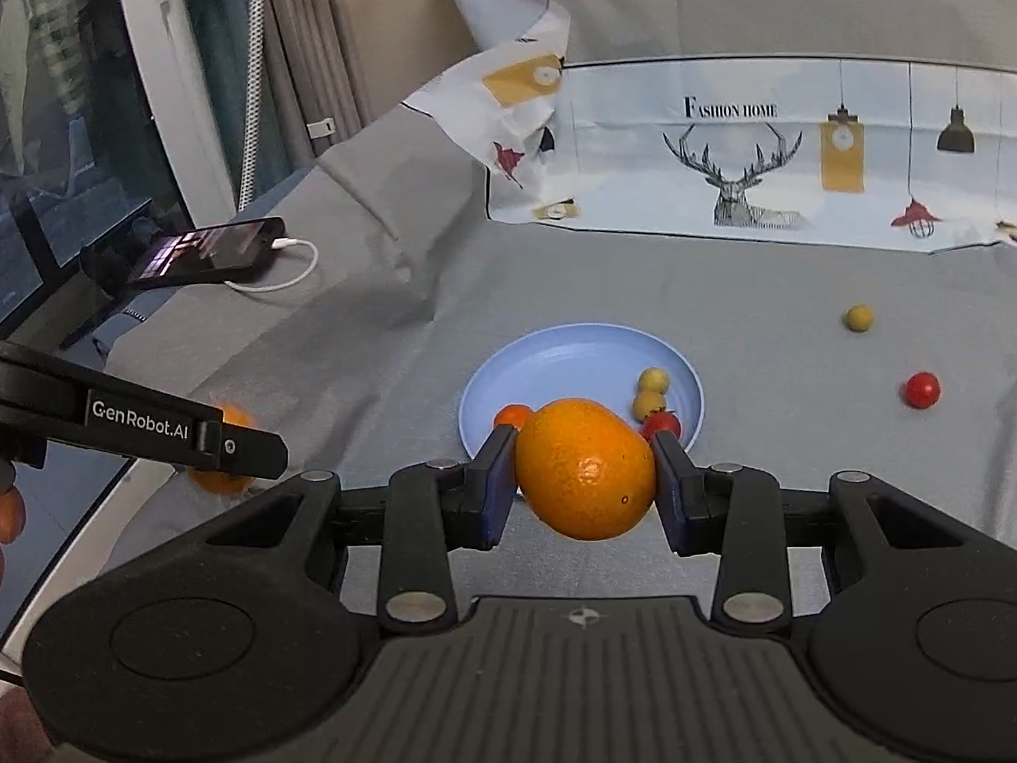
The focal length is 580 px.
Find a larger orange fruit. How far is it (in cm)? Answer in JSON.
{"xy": [584, 471], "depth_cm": 11.3}
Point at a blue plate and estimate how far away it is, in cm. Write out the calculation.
Position in the image: (593, 361)
Endpoints: (465, 390), (701, 385)
Size in pixels = √((701 − 465)² + (390 − 385)²) = 236 px
Actual size ≈ 19.7 cm
Depth = focal length × actual size ÷ size in pixels = 580 × 19.7 ÷ 236 = 48.4 cm
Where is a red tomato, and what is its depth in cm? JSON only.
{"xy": [920, 388], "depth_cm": 42.3}
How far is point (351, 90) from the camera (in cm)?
107.3
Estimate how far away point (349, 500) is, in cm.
8.7
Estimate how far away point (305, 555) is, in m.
0.07
